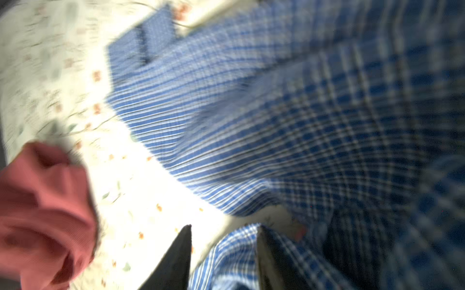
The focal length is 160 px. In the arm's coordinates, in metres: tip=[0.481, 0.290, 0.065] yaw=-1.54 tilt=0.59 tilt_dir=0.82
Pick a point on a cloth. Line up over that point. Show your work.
Cloth: at (47, 216)
Where the gripper would land: (244, 206)
Error right in the image ≈ -0.260 m
Error up in the image ≈ -0.048 m
Image right, in the arm's axes = (cos(yaw), sin(yaw)) = (cos(-1.54), sin(-1.54)) = (0.031, -1.000)
Image up, in the arm's axes = (-sin(yaw), cos(yaw)) = (1.000, 0.031)
Move = error right · image right + error up · image up = -0.260 · (0.031, -1.000) + (-0.048) · (1.000, 0.031) = (-0.056, 0.259) m
Goal = tip + move = (0.481, 0.290) + (-0.056, 0.259) = (0.425, 0.549) m
Distance to move = √((-0.056)² + 0.259²) = 0.265 m
Lined up before the move (within 0.02 m)? 0.265 ≥ 0.02, so no
